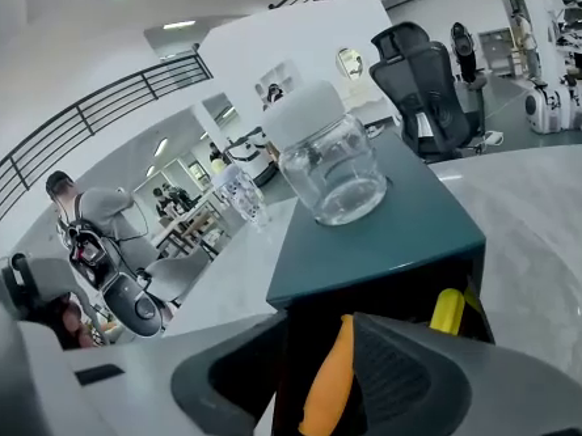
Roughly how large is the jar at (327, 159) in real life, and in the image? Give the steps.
Actual size ≈ 10.5 cm
Edges: (293, 92), (357, 219)
Size in pixels = sqrt((357 - 293)^2 + (219 - 92)^2) = 142 px
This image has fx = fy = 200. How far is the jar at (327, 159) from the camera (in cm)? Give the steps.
Depth = focal length * actual size / size in pixels = 200 * 10.5 / 142 = 14.8 cm
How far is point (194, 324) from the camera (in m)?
0.384
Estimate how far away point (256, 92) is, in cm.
365.2
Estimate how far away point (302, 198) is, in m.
0.168
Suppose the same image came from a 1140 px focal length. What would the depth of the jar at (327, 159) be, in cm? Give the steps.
Depth = focal length * actual size / size in pixels = 1140 * 10.5 / 142 = 84.3 cm
